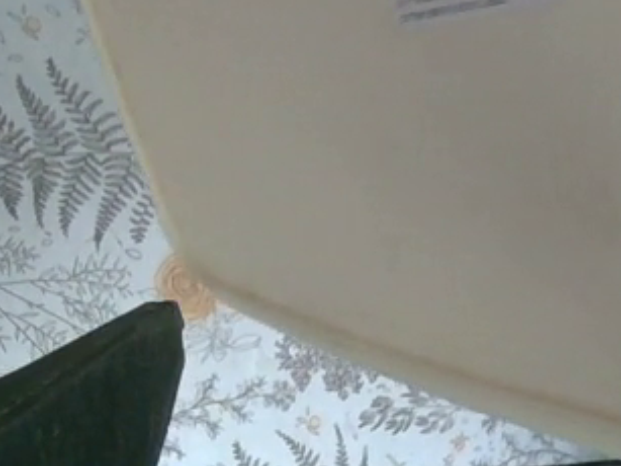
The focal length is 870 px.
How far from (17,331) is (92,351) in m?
0.339

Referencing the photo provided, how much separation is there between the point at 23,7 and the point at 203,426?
0.789ft

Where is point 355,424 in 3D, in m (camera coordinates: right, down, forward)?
(0.030, 0.121, 0.556)

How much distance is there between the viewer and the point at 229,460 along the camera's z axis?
0.501 metres

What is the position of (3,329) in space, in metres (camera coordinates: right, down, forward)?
(-0.144, 0.045, 0.441)

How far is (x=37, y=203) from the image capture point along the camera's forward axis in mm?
460

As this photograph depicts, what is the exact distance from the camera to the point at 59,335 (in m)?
0.457

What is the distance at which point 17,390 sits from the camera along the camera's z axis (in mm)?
111

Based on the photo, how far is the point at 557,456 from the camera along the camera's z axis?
2.200 ft

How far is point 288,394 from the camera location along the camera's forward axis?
20.91 inches

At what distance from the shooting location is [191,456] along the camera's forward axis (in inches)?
19.18

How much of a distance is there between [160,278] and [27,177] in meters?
0.087

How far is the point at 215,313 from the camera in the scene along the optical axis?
509 millimetres

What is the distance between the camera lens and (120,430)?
5.08 inches

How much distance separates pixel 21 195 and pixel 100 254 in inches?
1.92

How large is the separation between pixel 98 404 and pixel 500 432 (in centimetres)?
55.5

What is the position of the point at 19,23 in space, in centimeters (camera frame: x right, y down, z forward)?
(-14.6, -10.7, 46.8)
